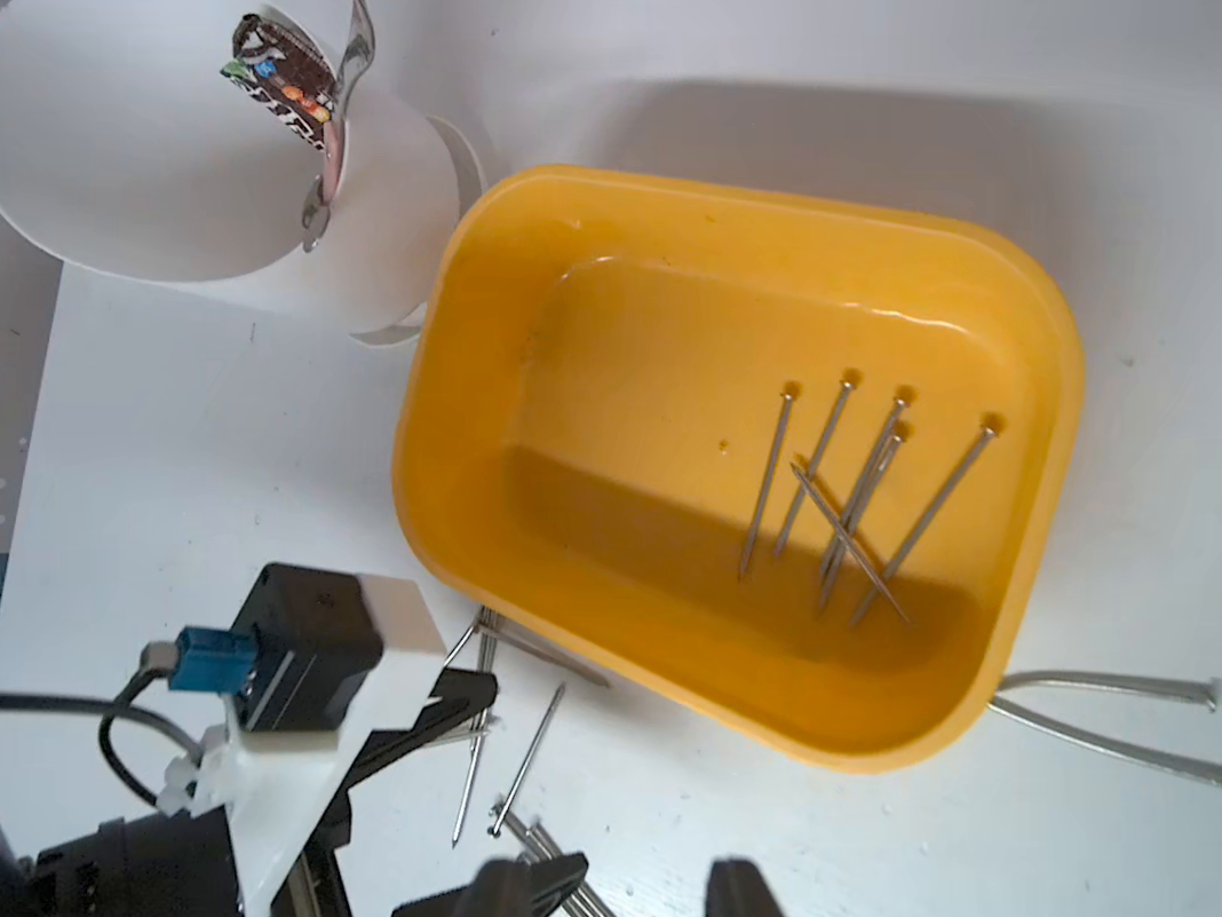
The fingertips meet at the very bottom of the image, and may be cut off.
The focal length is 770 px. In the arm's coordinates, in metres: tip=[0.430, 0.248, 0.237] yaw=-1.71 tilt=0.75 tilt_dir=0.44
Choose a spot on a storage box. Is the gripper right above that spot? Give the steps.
Storage box: at (451, 468)
Where the gripper would land: (876, 693)
Gap right in the image ≈ -0.180 m
Gap up in the image ≈ 0.083 m
Image right, in the arm's axes = (cos(yaw), sin(yaw)) = (cos(-1.71), sin(-1.71)) = (-0.139, -0.990)
Image up, in the arm's axes = (-sin(yaw), cos(yaw)) = (0.990, -0.139)
Move = gap right × image right + gap up × image up = -0.180 × (-0.139, -0.990) + 0.083 × (0.990, -0.139) = (0.107, 0.167) m
Goal = tip + move = (0.430, 0.248) + (0.107, 0.167) = (0.537, 0.415) m
Distance to move = √(0.107² + 0.167²) = 0.198 m
Lined up (within 0.02 m)? 0.198 ≥ 0.02, so no
